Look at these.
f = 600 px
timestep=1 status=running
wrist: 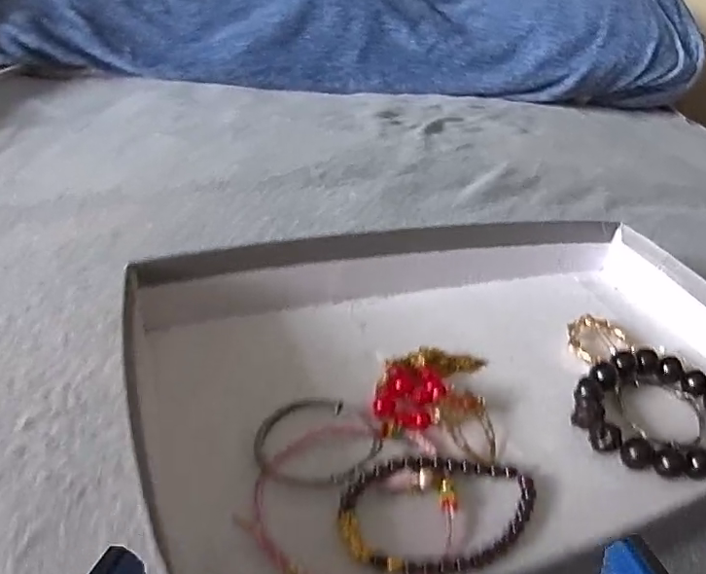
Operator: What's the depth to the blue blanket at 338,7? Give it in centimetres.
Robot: The range from the camera to the blue blanket at 338,7 is 87.6 cm.
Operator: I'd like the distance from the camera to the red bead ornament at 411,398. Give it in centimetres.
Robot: The red bead ornament at 411,398 has a depth from the camera of 23.4 cm.
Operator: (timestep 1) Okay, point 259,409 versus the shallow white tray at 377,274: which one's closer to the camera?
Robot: Of point 259,409 and the shallow white tray at 377,274, the one in front from the camera's view is point 259,409.
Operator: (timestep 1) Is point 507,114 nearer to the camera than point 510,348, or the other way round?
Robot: Of point 507,114 and point 510,348, the one nearer the lens is point 510,348.
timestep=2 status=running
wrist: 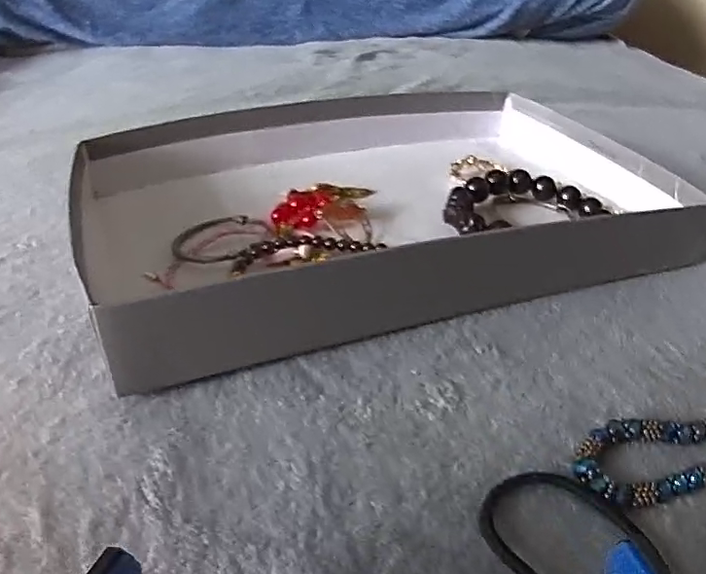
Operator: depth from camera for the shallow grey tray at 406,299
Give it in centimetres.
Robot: The z-distance from the camera to the shallow grey tray at 406,299 is 20.8 cm.
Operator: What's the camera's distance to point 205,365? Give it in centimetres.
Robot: The depth at point 205,365 is 18.8 cm.
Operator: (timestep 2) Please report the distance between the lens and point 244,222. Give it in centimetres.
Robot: The image puts point 244,222 at a depth of 28.5 cm.
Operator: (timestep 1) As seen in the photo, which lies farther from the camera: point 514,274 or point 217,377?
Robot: From the camera's viewpoint, the farther of point 514,274 and point 217,377 is point 514,274.
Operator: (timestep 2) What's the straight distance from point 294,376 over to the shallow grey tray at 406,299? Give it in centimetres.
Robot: Measured in 3D, the distance from point 294,376 to the shallow grey tray at 406,299 is 4.7 cm.
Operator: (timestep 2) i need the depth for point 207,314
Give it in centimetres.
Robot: Seen from the camera, point 207,314 lies at a depth of 17.8 cm.
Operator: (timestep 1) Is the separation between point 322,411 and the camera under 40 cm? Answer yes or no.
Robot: Yes.
